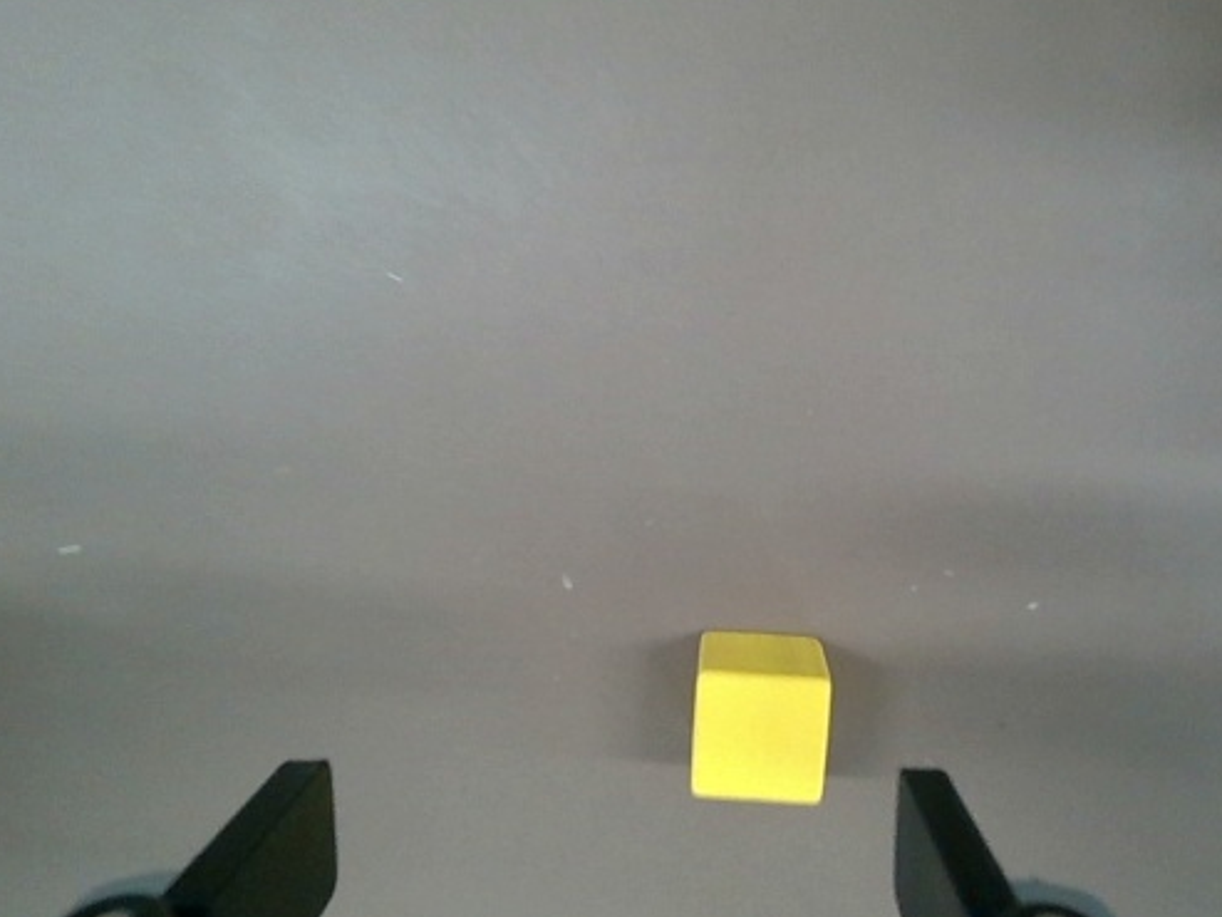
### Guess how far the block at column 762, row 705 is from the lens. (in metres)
0.35 m

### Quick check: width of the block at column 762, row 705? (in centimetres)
5 cm

